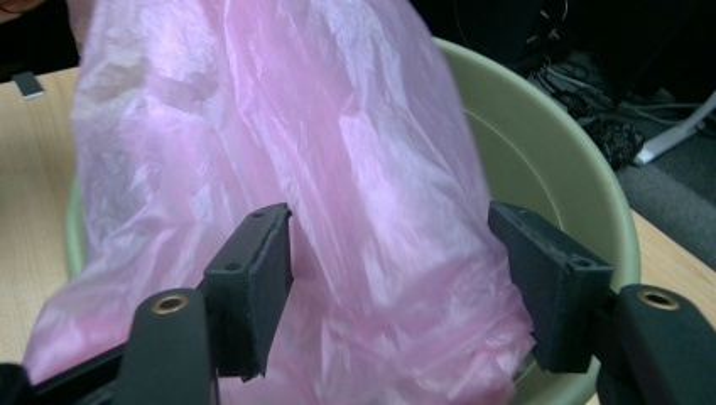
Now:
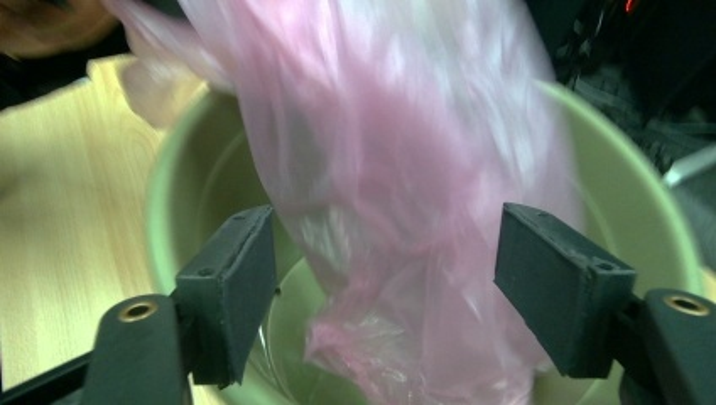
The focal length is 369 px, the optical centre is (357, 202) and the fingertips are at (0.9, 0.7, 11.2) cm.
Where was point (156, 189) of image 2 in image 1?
[74, 188]
